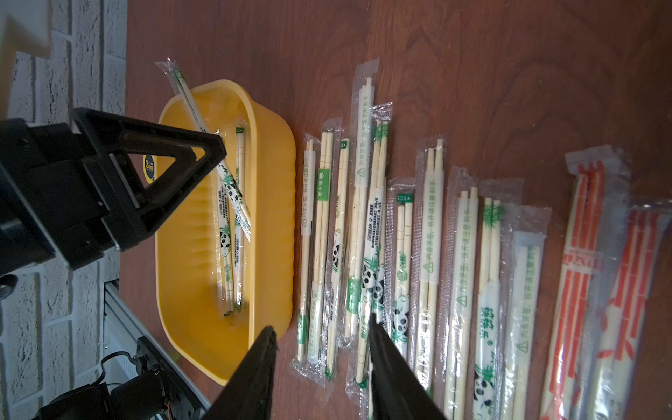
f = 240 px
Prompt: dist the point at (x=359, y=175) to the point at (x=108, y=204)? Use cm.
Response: Straight line: 16.1 centimeters.

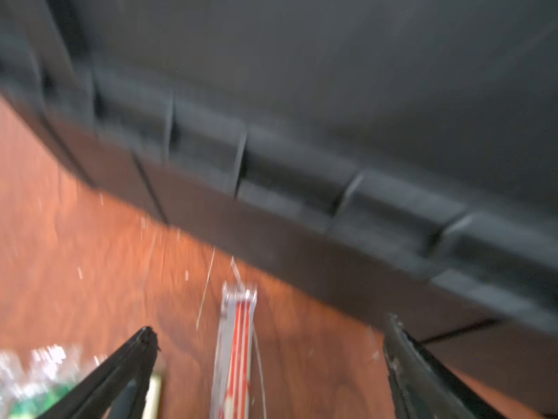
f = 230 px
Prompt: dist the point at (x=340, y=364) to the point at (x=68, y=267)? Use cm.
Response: Straight line: 16.9 centimeters.

